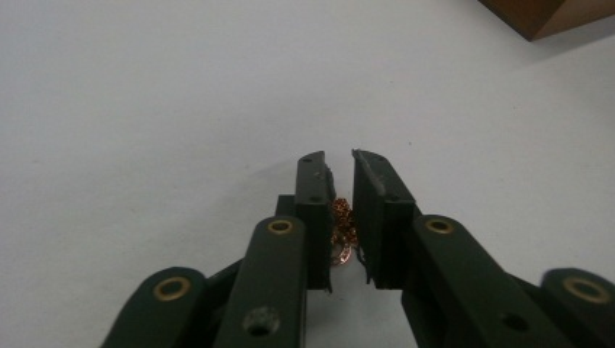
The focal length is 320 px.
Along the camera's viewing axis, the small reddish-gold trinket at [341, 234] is 3.8in out.
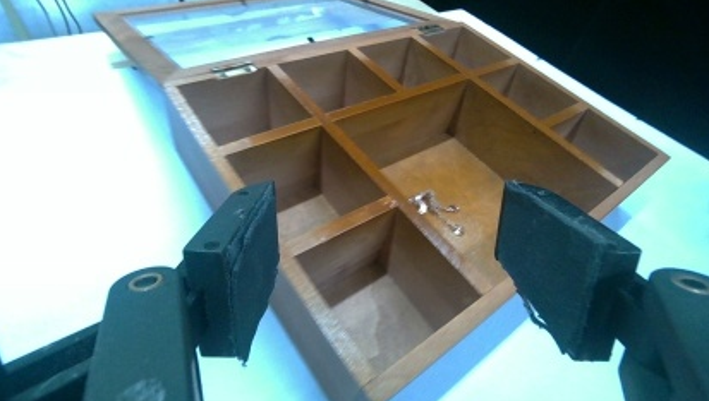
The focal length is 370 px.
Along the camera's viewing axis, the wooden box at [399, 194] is 7.1in out.
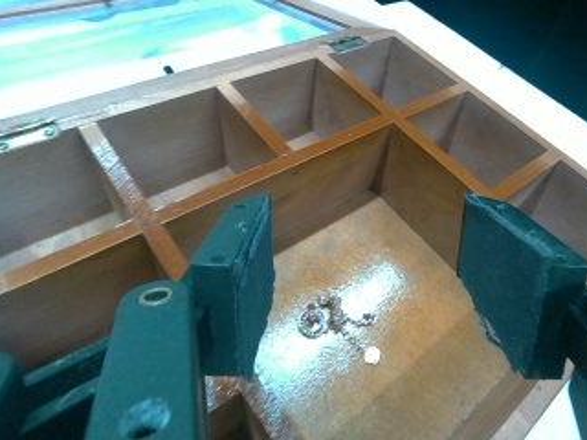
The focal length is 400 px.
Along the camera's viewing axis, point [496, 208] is 3.5in out.
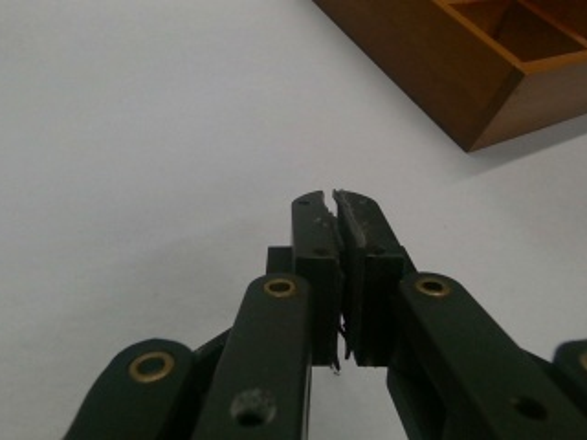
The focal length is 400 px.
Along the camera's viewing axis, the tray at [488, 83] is 7.7in out.
